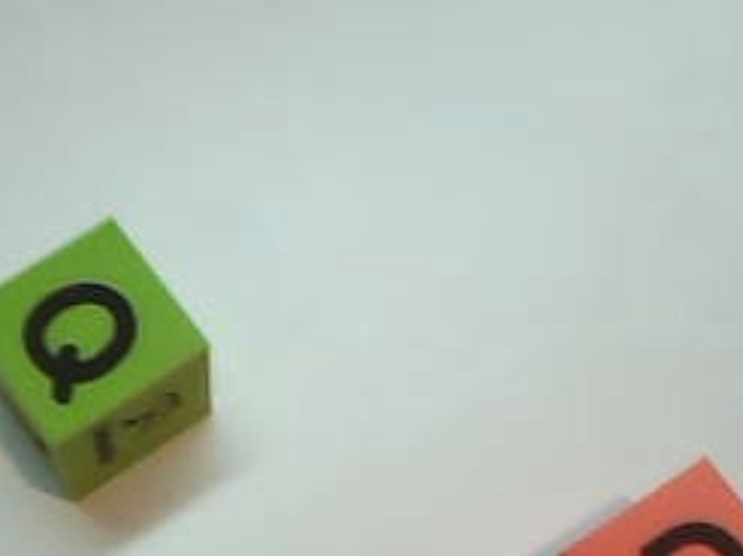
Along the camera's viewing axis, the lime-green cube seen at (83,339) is 0.38 meters out.
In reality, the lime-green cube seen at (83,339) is 0.05 meters wide.
